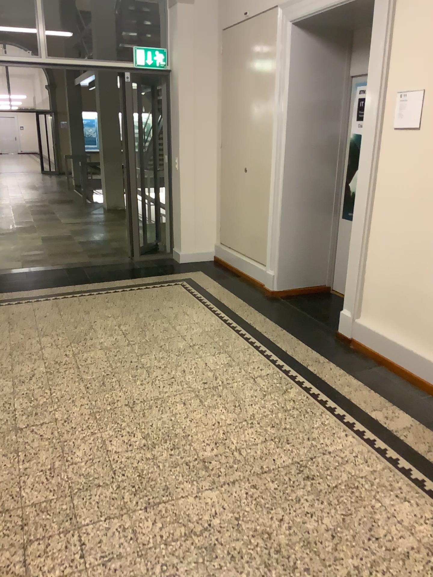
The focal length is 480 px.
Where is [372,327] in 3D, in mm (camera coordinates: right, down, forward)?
(1095, 313, 3344)

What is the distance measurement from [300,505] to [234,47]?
4.38 metres

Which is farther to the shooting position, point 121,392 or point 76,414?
point 121,392

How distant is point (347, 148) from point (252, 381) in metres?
2.44

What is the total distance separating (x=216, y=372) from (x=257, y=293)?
5.16ft

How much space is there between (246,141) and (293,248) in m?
1.21

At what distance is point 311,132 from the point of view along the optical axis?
4262 mm

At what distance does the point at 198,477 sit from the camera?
216cm

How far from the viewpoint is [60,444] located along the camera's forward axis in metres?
2.38

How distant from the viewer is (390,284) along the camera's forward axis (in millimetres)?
3174

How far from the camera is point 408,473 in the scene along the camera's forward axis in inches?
86.7

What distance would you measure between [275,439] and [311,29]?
3318 mm

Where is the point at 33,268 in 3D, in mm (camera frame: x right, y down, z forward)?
(-1868, -143, 4914)

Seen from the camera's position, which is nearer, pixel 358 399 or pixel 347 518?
pixel 347 518

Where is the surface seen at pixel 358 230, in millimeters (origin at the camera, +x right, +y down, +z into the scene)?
(1005, -368, 3361)

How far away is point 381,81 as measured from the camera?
296 cm

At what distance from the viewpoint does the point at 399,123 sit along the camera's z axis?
2.92 m

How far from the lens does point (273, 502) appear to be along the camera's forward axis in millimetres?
2025

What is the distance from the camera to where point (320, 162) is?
14.4 ft

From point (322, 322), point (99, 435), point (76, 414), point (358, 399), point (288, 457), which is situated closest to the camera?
point (288, 457)

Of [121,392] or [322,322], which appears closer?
[121,392]

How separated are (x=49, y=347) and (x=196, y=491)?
182 centimetres

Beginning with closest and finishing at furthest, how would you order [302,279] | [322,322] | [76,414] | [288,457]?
[288,457]
[76,414]
[322,322]
[302,279]
